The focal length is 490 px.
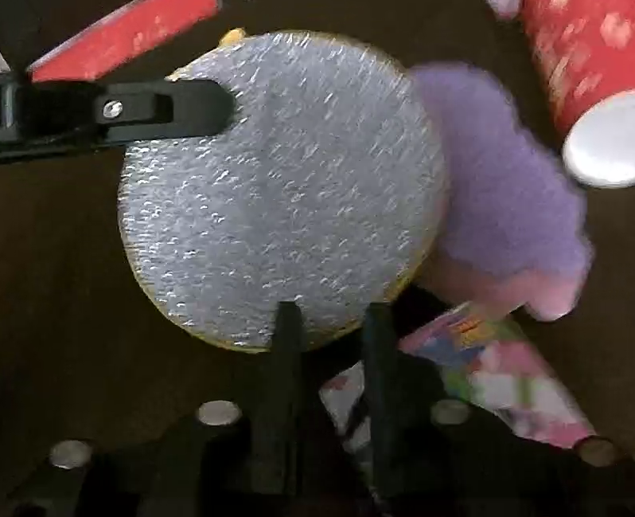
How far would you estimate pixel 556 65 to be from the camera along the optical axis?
6.27 inches

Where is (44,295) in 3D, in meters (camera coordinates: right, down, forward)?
(-0.133, 0.022, 0.214)

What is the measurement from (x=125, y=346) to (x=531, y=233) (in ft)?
0.511

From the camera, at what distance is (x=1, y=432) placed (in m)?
0.175

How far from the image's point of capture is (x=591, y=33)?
0.474 feet

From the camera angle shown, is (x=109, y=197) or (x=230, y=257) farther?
(x=109, y=197)

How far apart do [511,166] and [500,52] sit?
11.5 cm

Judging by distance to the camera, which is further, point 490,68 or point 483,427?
point 490,68

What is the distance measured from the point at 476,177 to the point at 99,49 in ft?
6.135

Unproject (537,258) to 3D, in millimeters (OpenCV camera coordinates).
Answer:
(64, 1, 134)

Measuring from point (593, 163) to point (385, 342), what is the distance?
119 millimetres

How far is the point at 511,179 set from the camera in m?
0.148

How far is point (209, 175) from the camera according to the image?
150mm

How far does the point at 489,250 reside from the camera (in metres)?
0.142

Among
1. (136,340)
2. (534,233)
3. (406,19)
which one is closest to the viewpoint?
(534,233)

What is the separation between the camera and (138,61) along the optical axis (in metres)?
0.326

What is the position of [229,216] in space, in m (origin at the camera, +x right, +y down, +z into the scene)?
(-0.027, -0.013, 0.151)

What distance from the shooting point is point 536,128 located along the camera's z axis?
193mm

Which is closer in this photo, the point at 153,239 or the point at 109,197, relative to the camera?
the point at 153,239

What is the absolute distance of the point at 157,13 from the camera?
5.384ft

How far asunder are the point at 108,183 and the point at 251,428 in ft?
0.673

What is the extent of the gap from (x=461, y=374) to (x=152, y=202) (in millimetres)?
107

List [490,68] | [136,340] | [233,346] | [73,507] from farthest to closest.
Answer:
[490,68]
[136,340]
[233,346]
[73,507]
